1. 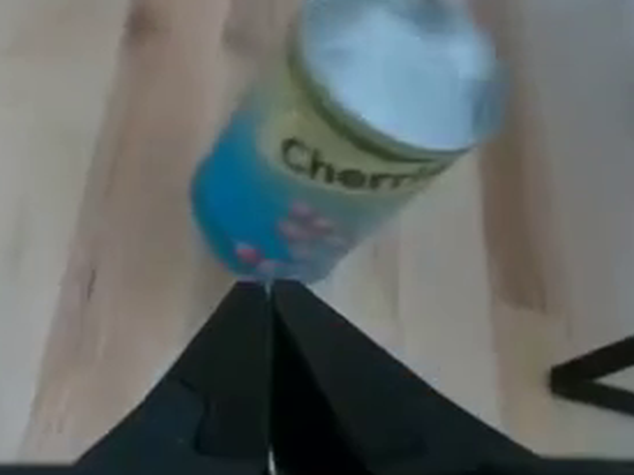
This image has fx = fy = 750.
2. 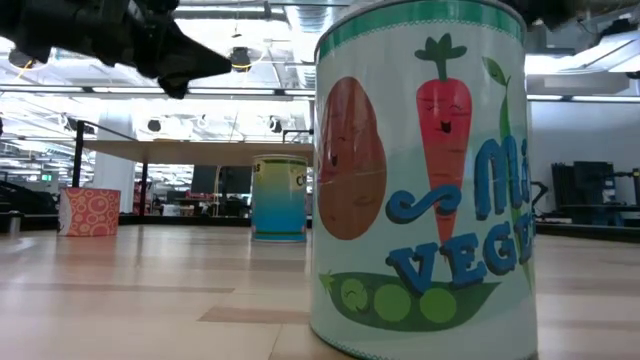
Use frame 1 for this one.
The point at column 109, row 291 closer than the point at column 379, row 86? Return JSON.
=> {"value": false}
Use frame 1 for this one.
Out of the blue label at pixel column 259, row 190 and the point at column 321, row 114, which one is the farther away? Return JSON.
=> {"value": "blue label at pixel column 259, row 190"}
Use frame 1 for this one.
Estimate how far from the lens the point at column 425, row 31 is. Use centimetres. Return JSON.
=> {"value_cm": 22.3}
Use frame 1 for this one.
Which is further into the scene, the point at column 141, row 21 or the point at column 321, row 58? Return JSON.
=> {"value": "point at column 141, row 21"}
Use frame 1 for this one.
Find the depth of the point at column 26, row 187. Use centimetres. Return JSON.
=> {"value_cm": 25.5}
